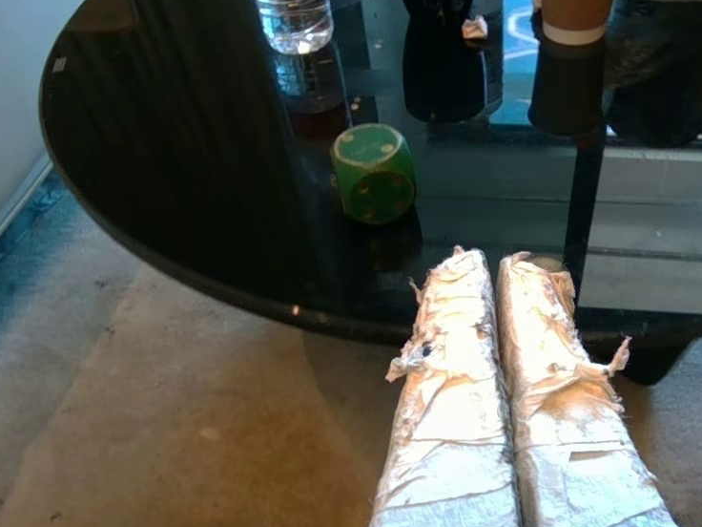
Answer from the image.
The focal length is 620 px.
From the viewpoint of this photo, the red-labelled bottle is 55.4cm away.
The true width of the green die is 5.4cm.
